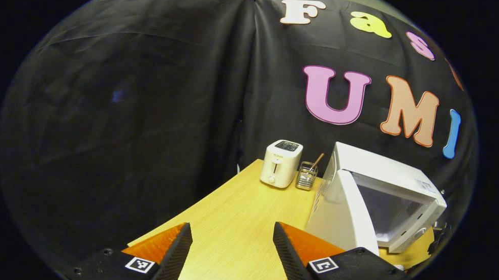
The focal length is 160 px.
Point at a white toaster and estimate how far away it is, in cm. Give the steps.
Position in the image: (281, 164)
Endpoints: (263, 159), (297, 168)
Span in the image = √((297 − 263)² + (168 − 159)²) = 35 px
True span ≈ 13.6 cm
Depth = focal length × true span ÷ span in the image = 160 × 13.6 ÷ 35 = 62.2 cm
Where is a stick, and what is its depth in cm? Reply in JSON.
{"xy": [318, 159], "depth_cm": 64.1}
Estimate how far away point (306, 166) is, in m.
0.663
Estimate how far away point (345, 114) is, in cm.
59.3
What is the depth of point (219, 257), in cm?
29.3
